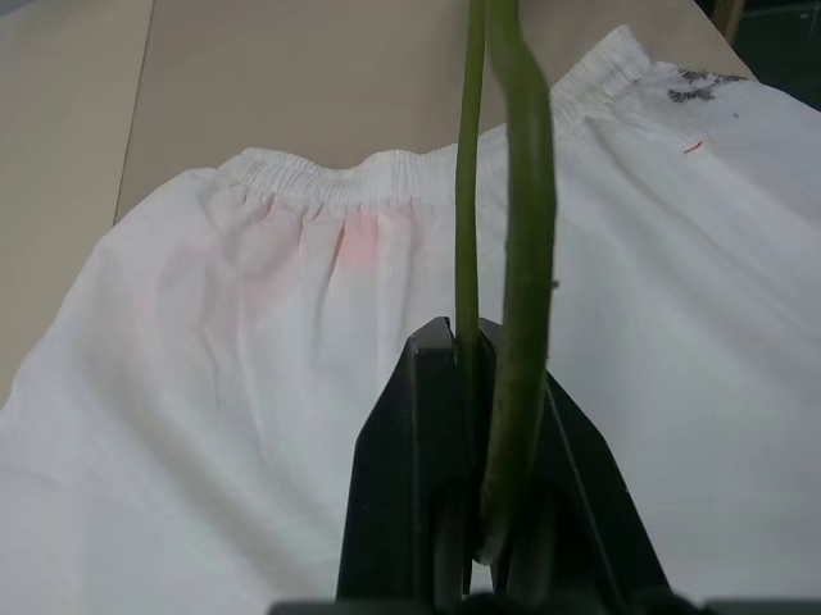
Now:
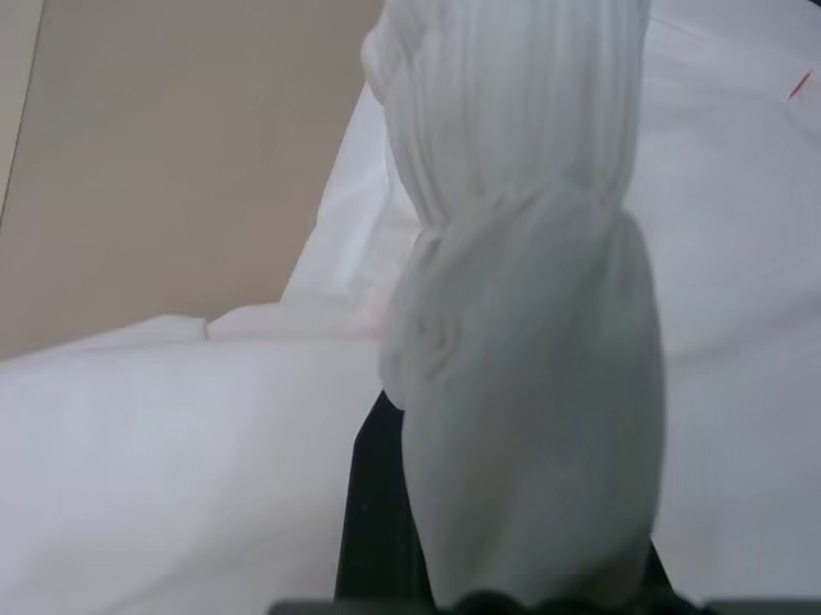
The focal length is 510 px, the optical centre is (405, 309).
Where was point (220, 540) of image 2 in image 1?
out of view
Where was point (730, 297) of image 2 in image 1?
out of view
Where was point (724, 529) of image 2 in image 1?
out of view
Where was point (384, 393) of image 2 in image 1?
on the gripper
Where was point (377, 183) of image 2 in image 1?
hidden
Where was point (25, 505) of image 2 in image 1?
out of view
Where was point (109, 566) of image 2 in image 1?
out of view
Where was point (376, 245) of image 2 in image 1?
hidden
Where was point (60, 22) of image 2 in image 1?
[163, 149]
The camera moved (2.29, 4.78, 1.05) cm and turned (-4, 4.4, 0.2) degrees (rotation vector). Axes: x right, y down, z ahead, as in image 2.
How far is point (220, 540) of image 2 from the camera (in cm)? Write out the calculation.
Match in image 1: out of view, so can't triangulate
Depth ~ 12.9 cm
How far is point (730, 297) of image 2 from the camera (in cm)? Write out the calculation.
Match in image 1: out of view, so can't triangulate
Depth ~ 14.1 cm
